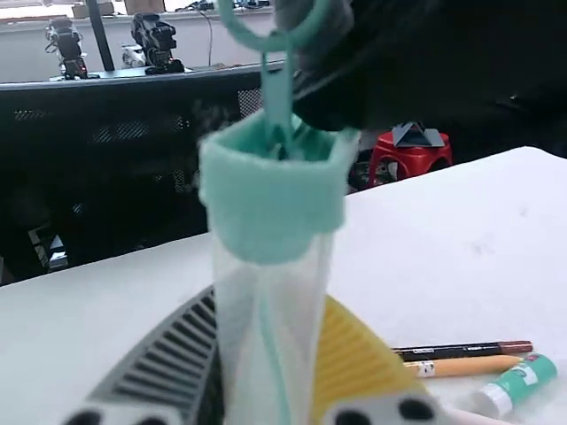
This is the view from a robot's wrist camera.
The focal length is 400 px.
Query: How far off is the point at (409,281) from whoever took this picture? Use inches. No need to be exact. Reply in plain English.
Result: The point at (409,281) sits 18 in from the camera.
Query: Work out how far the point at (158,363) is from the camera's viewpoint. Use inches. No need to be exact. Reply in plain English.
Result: Seen from the camera, the point at (158,363) lies at a depth of 5 in.
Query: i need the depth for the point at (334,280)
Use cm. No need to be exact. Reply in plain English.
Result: The distance from the camera to the point at (334,280) is 46 cm.
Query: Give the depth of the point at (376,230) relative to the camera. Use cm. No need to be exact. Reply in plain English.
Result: From the viewpoint of this photo, the point at (376,230) is 57 cm away.
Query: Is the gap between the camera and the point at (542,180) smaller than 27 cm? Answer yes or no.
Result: no
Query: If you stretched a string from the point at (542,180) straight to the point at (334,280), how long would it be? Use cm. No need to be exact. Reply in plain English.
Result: The Euclidean distance from the point at (542,180) to the point at (334,280) measures 44 cm.
